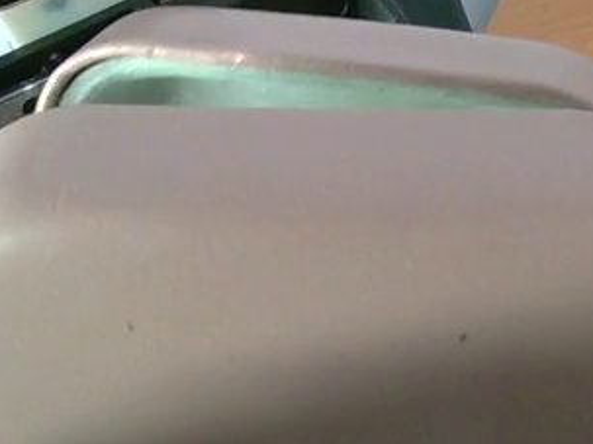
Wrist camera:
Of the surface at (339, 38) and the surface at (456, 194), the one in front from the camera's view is the surface at (456, 194).
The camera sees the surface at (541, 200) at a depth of 56 millimeters.
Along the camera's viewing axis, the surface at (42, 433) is 63 millimeters out.
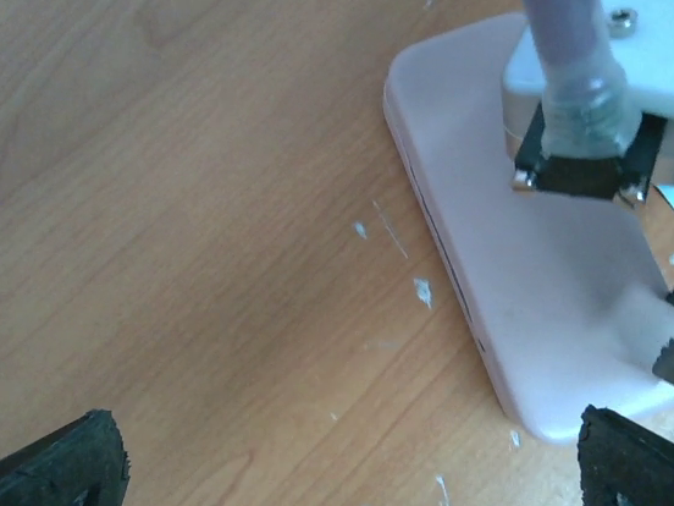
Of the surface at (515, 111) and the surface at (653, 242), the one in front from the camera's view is the surface at (515, 111).
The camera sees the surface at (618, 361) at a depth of 166 millimeters.
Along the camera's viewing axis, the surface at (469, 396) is 195 millimeters out.
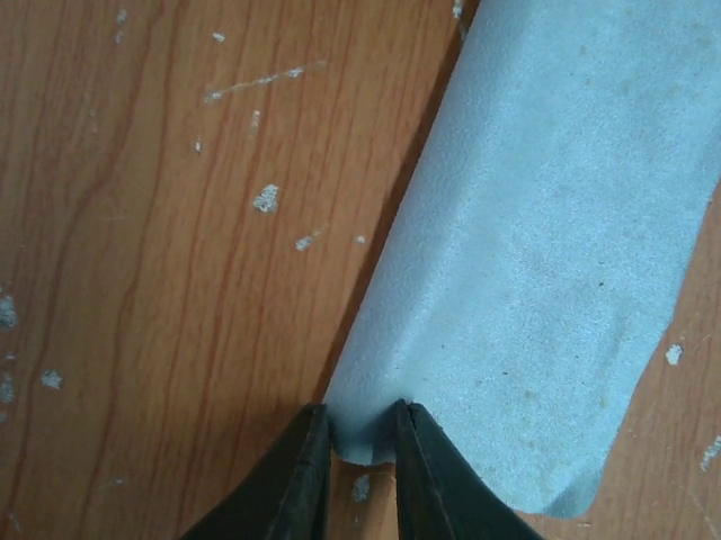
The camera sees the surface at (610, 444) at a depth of 103 millimeters.
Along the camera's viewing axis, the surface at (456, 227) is 95 millimeters out.
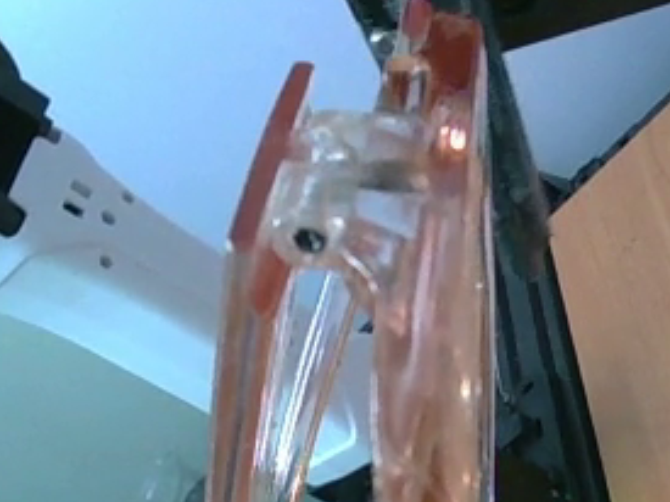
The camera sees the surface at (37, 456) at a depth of 1101 millimeters.
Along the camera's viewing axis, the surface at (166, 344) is 395 millimeters out.
